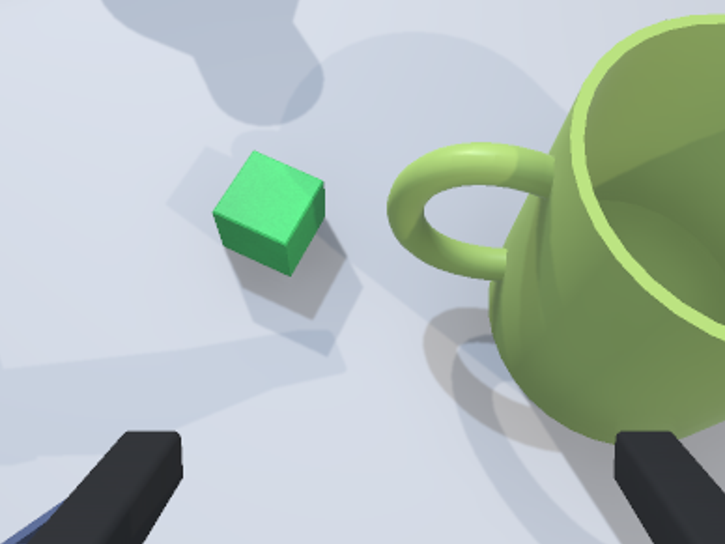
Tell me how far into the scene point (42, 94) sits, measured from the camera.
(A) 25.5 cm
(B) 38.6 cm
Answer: (A) 25.5 cm
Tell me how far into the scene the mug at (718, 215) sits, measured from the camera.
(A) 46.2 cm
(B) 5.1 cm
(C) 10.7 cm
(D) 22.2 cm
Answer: (D) 22.2 cm
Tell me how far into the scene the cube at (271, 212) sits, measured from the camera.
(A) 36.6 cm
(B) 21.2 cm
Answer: (B) 21.2 cm
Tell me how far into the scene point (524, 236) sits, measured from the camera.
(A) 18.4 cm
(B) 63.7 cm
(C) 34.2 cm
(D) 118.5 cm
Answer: (A) 18.4 cm
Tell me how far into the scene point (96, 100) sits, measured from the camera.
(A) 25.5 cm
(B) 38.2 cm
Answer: (A) 25.5 cm
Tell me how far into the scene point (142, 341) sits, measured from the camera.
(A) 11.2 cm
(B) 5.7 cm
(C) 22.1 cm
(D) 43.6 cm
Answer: (C) 22.1 cm
